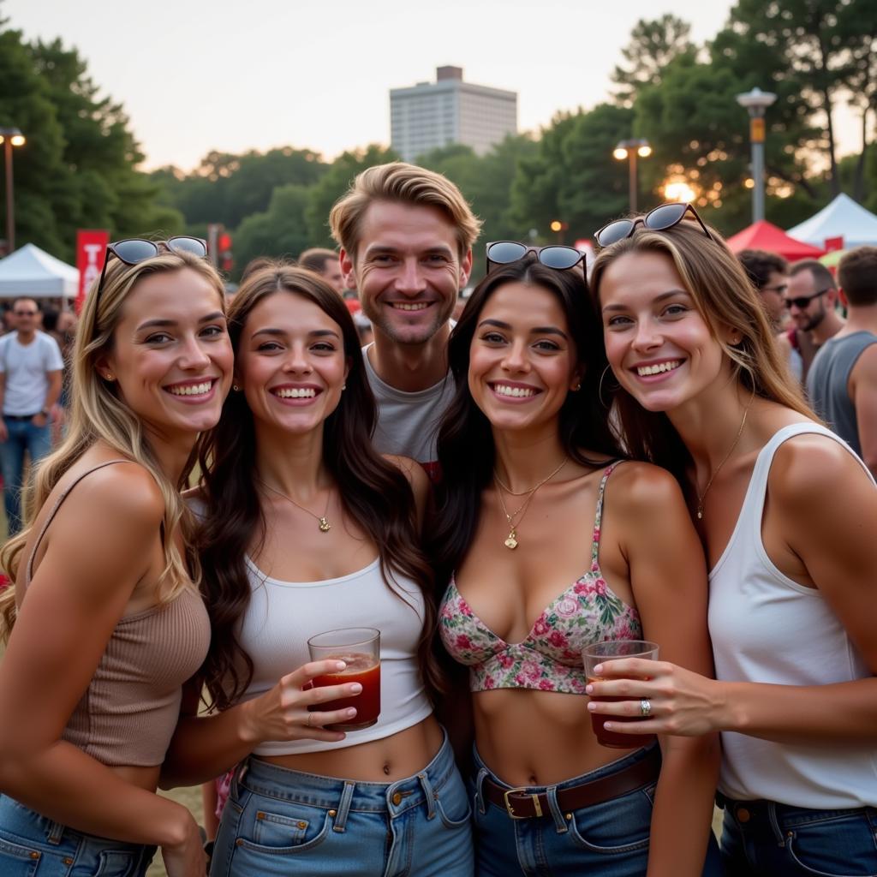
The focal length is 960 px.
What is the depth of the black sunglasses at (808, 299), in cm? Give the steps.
Endpoints: (785, 302), (827, 292)
Actual size ≈ 34.2 cm
Size in the image = sqrt((827 - 785)^2 + (302 - 292)^2) = 43 px
Depth = focal length * actual size / size in the image = 960 * 34.2 / 43 = 763.5 cm
